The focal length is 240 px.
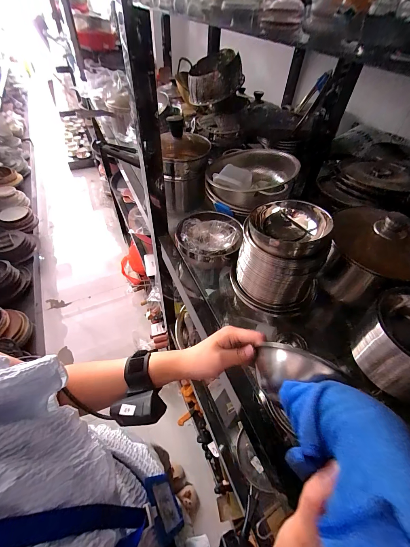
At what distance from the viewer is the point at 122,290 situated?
1746mm

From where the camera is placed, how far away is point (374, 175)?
0.634 metres

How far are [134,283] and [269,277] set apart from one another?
1335 millimetres

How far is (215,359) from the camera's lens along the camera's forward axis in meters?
0.292

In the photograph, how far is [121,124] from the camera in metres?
1.065

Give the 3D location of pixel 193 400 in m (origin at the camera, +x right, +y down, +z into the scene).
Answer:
(-0.058, 0.618, 1.190)

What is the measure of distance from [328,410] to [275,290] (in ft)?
0.822

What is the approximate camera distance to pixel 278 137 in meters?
0.812

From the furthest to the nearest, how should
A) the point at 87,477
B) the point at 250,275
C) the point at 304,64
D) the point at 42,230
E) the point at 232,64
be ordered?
the point at 42,230 → the point at 304,64 → the point at 232,64 → the point at 250,275 → the point at 87,477

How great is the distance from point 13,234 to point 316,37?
2.091 metres

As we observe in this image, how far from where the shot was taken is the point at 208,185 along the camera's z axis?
1.911ft

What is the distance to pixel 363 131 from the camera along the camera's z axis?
84.9cm

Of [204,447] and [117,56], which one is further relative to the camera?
[117,56]

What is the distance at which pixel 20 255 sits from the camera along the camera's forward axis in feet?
5.744

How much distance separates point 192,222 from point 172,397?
1.083m

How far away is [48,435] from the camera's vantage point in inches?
7.44

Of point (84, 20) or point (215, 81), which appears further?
point (84, 20)

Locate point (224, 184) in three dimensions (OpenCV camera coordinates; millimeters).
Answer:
(44, -202, 557)

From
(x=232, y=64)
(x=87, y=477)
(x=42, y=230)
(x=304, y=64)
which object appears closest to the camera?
(x=87, y=477)

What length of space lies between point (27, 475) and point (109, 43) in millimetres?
1888

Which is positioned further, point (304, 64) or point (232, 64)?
point (304, 64)

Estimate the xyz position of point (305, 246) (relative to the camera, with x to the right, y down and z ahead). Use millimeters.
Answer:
(145, -40, 355)

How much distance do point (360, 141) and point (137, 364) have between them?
3.234ft
